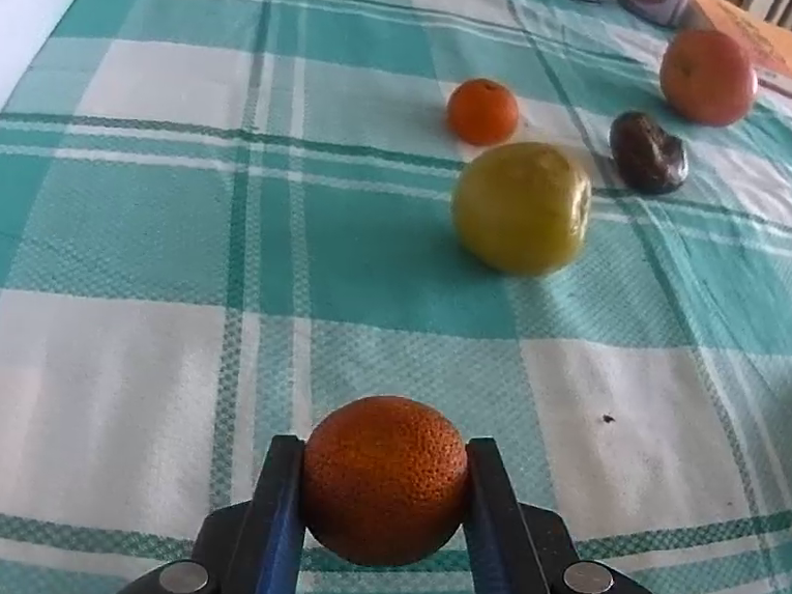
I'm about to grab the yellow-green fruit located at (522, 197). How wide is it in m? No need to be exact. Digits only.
0.05
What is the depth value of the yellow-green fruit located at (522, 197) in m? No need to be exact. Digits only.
0.21
